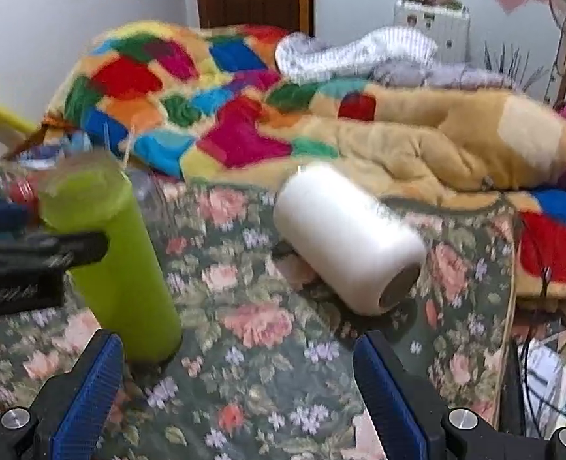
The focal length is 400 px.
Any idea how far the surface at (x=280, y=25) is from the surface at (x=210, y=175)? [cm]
238.5 cm.
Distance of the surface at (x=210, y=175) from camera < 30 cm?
No.
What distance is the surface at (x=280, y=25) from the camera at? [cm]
261.6 cm.
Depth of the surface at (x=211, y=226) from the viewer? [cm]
43.6 cm.
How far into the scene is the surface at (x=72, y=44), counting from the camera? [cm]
161.9 cm.
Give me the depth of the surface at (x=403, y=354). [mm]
320 mm.
